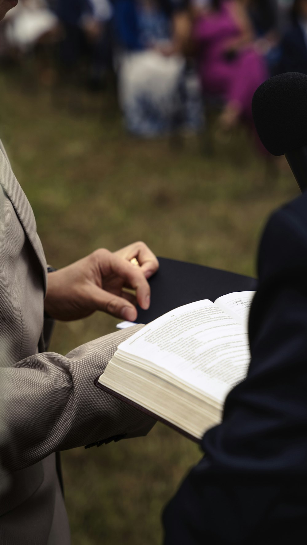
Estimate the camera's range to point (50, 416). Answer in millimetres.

923mm

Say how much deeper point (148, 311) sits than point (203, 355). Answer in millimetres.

230mm

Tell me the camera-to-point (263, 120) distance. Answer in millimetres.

861mm

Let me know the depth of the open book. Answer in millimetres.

841mm

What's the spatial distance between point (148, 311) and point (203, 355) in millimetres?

242mm

